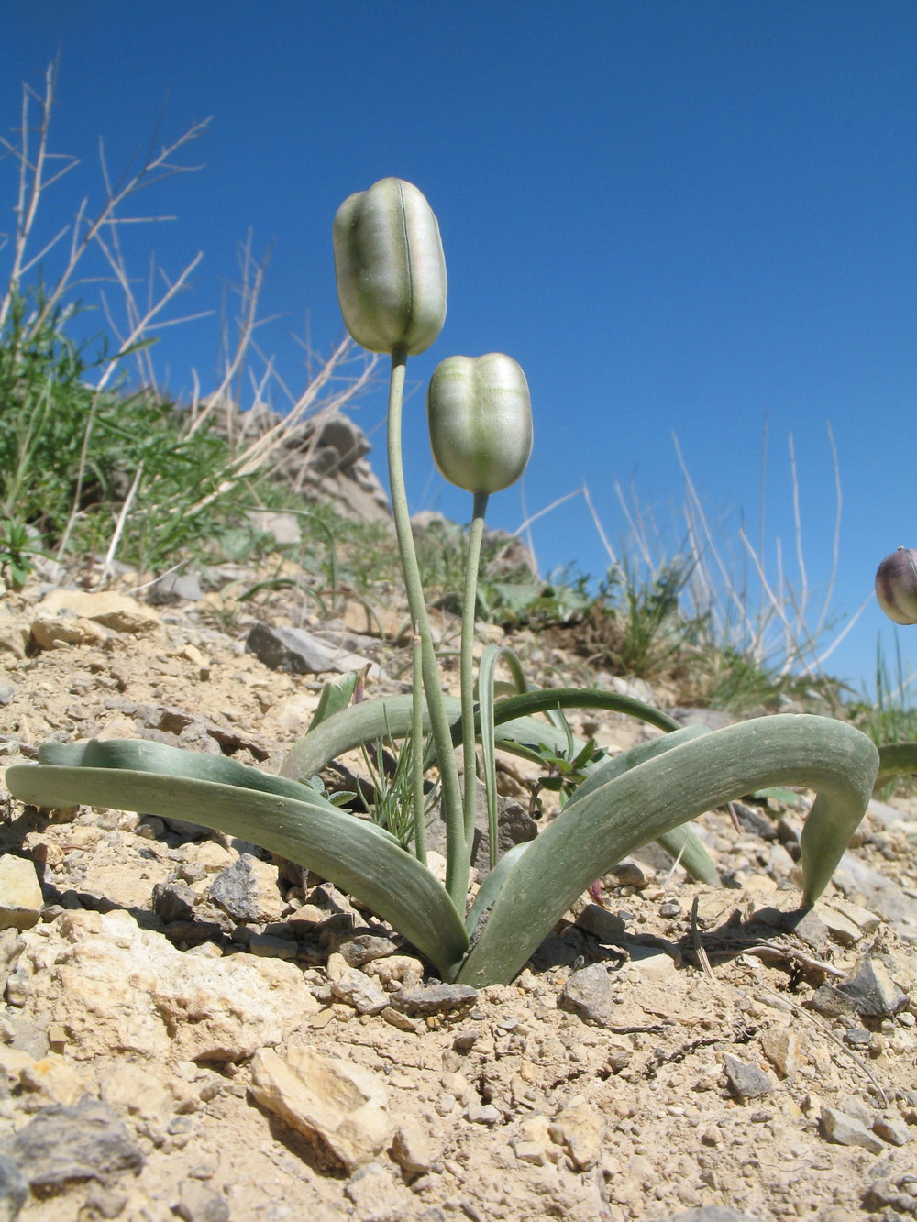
farther target (the dry stick at pixel (102, 389), the green stem at pixel (424, 630))	The dry stick
farther target (the rock fragment at pixel (325, 1101), the small green plant at pixel (440, 722))	The small green plant
viewer distance to the limestone rock at pixel (160, 993)	9.5in
the spot at pixel (350, 283) distance from viewpoint	10.7in
viewer distance to the spot at pixel (451, 938)	10.5in
line length the spot at pixel (350, 283) to the small green plant at pixel (440, 722)	4.0in
dist the dry stick at pixel (102, 389) to the green stem at pixel (424, 630)	15.1in
